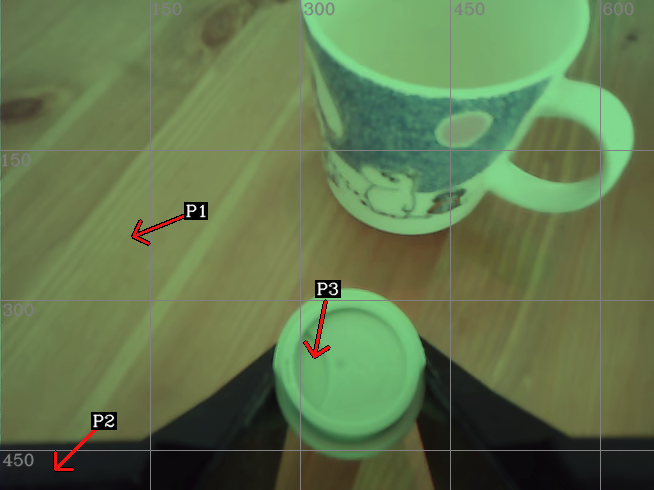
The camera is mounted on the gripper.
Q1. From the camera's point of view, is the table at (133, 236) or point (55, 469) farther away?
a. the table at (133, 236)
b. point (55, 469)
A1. a

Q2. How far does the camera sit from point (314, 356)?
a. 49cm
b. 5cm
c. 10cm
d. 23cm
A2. c

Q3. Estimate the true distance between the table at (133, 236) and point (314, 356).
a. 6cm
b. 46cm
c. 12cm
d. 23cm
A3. c

